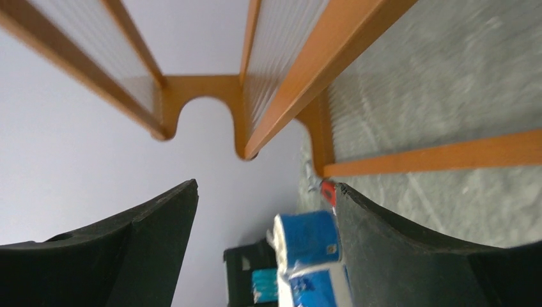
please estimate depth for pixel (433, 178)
264 mm
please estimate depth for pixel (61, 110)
564 mm
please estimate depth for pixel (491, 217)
206 mm
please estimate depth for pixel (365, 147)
387 mm
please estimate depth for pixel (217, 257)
823 mm
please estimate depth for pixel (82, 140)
597 mm
